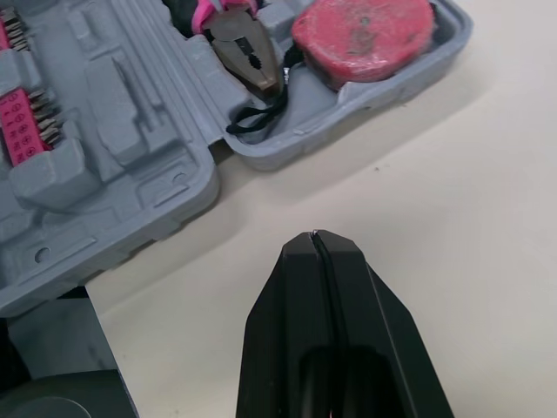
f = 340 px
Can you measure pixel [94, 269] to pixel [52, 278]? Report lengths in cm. approx. 1.5 cm
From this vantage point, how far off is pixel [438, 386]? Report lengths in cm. approx. 5.6 cm
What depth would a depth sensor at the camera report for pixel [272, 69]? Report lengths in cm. approx. 16.4 cm
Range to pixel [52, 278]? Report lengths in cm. approx. 13.4 cm
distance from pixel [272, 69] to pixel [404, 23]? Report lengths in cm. approx. 6.4 cm
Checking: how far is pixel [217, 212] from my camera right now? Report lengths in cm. approx. 15.4 cm
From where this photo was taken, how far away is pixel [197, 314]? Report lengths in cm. approx. 13.9 cm
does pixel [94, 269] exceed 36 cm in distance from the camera no
